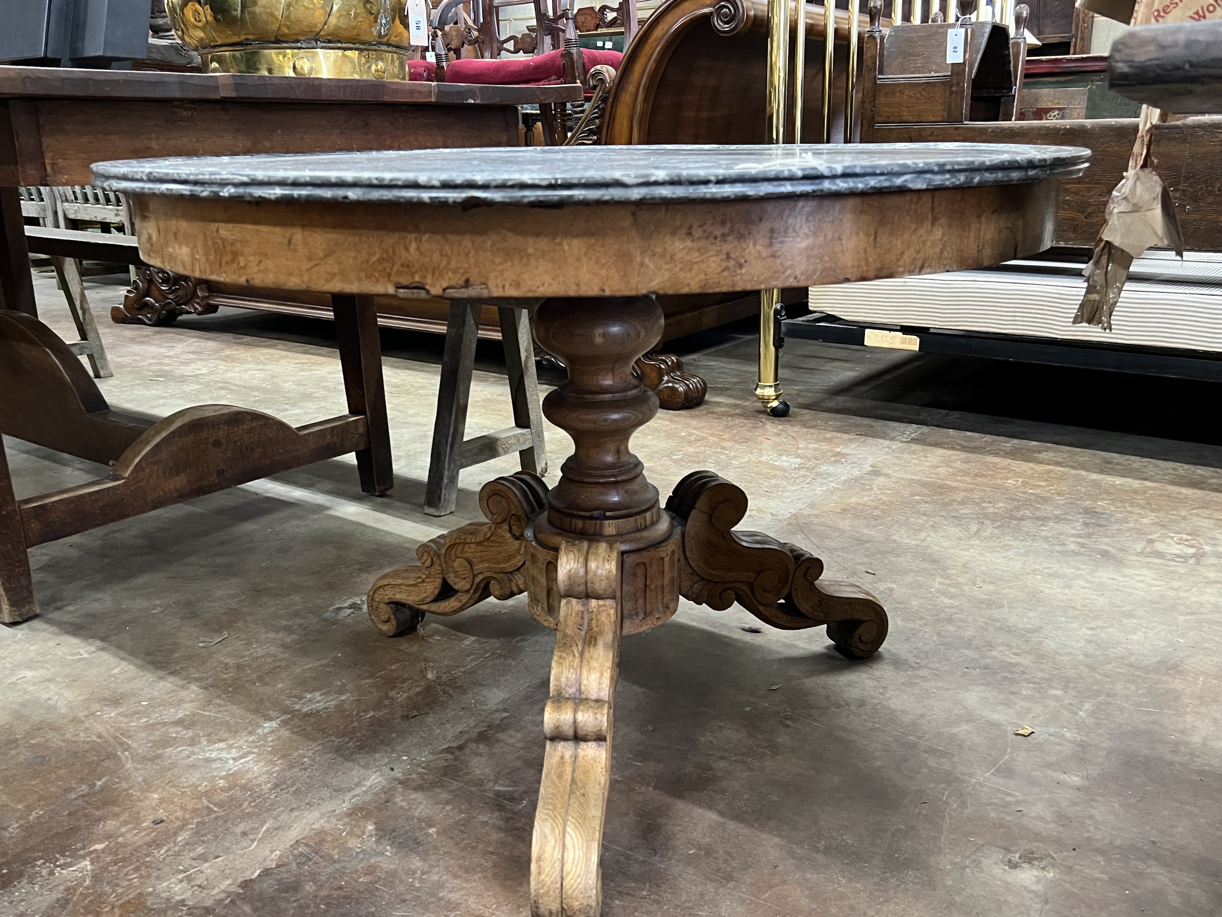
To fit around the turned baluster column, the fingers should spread twelve centimetres.
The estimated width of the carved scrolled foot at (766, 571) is nine centimetres.
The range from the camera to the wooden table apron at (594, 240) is one hundred twenty-nine centimetres.
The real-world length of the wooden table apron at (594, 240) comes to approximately seventy-seven centimetres.
